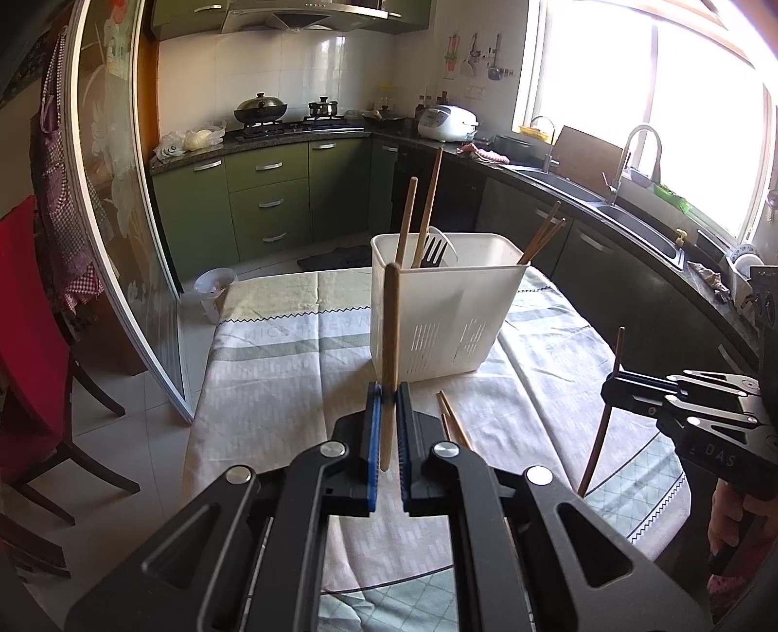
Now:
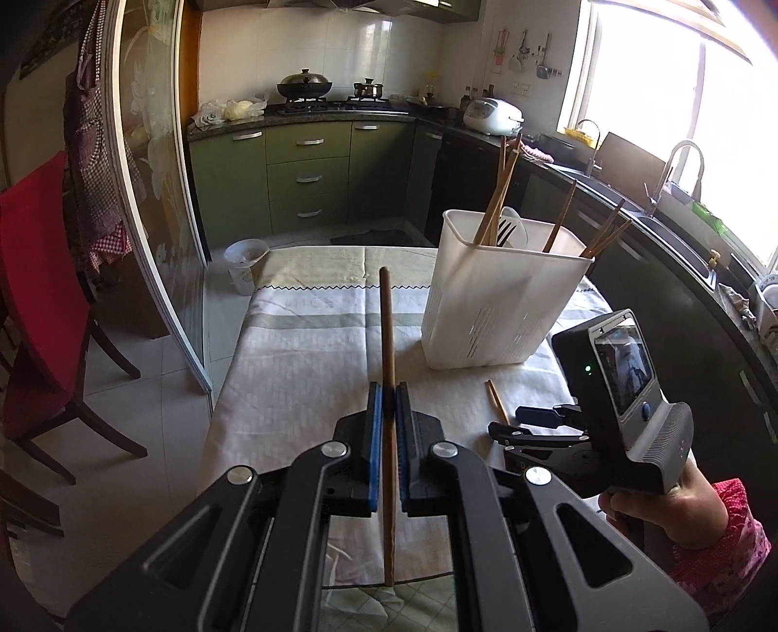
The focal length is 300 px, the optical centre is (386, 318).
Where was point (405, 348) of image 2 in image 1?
[357, 368]
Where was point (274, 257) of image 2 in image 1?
[233, 291]
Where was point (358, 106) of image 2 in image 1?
[314, 125]
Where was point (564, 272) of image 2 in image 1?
[499, 282]
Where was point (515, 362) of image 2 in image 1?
[466, 371]
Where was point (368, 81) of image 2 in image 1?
[323, 100]
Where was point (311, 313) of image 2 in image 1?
[269, 342]
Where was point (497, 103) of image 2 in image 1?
[450, 110]
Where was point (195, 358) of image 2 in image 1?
[175, 391]
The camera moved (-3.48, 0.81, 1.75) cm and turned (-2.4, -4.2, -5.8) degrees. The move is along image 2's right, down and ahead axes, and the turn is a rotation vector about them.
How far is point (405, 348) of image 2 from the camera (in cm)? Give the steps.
Same point in image 1: (357, 368)
Lens distortion: small
Without the rotation = (357, 368) rotated by (2.4, 4.2, 5.8) degrees = (375, 353)
Shift in x = 375 - 405 = -30 px
Pixels from centre = 375 - 386 = -11 px
Depth = (focal length · move right - pixels from centre · move ahead) / shift = (300 · (-3.48) - (-11) · 1.75) / (-30) = (-1044 - (-19.25)) / (-30) = -1024.75 / (-30) = 34.2 cm
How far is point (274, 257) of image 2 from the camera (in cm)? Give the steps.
Same point in image 1: (233, 291)
Lens distortion: too large to triangulate
Estimated depth ≈ 43.5 cm
